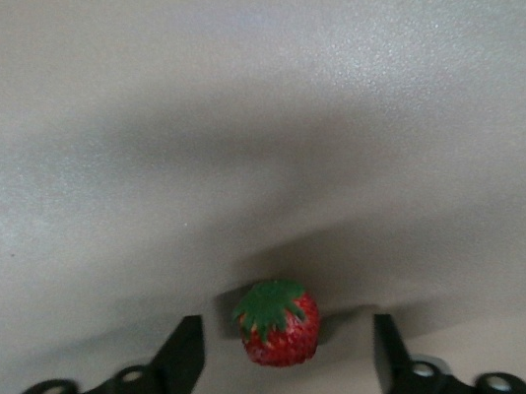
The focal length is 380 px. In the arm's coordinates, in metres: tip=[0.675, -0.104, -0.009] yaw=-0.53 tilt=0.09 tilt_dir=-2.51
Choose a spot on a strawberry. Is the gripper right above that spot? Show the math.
Strawberry: pixel (281, 325)
Going straight down, the gripper lands at: (288, 329)
Offset right in the picture ≈ -0.001 m
Offset up in the picture ≈ 0.013 m
Picture right, in the arm's axes = (cos(yaw), sin(yaw)) = (cos(-0.53), sin(-0.53)) = (0.863, -0.506)
Picture up, in the arm's axes = (-sin(yaw), cos(yaw)) = (0.506, 0.863)
Move = offset right × picture right + offset up × picture up = -0.001 × (0.863, -0.506) + 0.013 × (0.506, 0.863) = (0.006, 0.012) m
Goal = tip + move = (0.675, -0.104) + (0.006, 0.012) = (0.681, -0.092) m
Length of the move = √(0.006² + 0.012²) = 0.013 m
Lined up (within 0.02 m)? 0.013 < 0.02, so yes
